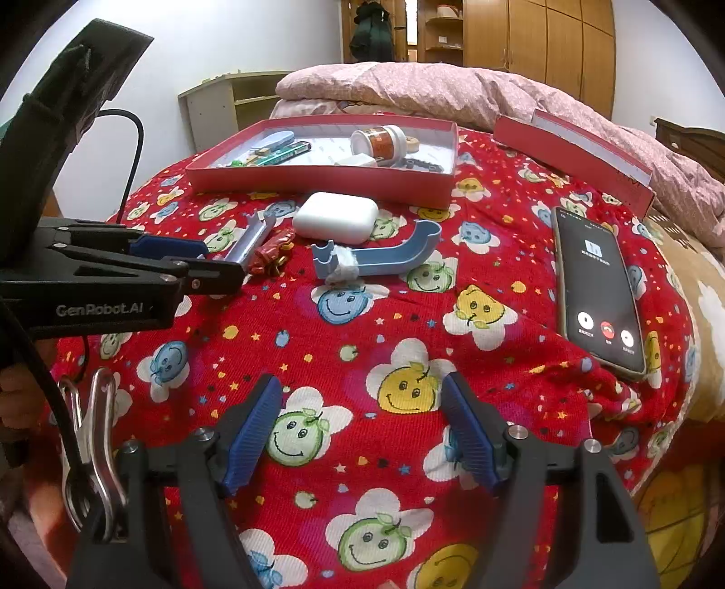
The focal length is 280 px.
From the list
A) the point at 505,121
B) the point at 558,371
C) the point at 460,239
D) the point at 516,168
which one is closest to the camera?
the point at 558,371

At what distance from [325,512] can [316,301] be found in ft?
0.343

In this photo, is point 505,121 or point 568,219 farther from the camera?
point 505,121

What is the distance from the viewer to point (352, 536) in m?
0.078

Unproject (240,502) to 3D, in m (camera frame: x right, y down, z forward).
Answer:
(-0.050, 0.081, 0.085)

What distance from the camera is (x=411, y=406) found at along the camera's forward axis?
11.1 cm

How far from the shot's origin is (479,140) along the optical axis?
1.310ft

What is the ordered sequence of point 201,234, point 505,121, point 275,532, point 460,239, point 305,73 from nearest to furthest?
point 275,532
point 460,239
point 201,234
point 505,121
point 305,73

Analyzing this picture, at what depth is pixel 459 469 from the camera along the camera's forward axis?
88 mm

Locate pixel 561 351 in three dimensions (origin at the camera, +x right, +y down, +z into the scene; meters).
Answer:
(0.099, 0.023, 0.112)

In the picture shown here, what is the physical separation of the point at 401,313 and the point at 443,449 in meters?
0.069

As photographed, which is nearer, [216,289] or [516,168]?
[216,289]

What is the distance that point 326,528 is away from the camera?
3.15 inches

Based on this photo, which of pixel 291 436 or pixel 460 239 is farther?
pixel 460 239

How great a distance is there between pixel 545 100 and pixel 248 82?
1.488 m

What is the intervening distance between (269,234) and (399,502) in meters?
0.184

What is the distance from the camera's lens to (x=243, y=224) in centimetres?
20.6

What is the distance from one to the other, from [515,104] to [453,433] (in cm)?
80.8

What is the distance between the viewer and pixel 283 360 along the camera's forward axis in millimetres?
130

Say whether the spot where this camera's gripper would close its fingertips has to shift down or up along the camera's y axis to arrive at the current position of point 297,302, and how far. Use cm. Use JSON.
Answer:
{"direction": "up", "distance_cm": 3.7}

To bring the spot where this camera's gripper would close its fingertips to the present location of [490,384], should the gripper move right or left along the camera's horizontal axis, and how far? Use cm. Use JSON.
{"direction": "right", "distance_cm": 5.4}

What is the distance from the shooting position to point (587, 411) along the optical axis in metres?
0.089

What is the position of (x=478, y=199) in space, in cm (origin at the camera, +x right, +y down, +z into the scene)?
(9.8, -8.9, 21.0)

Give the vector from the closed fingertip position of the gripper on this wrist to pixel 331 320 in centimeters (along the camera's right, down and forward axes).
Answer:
(-1.7, -2.9, 1.2)

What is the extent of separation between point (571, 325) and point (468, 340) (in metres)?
0.075

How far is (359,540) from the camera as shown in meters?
0.076

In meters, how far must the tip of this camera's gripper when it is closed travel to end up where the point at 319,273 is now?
0.062
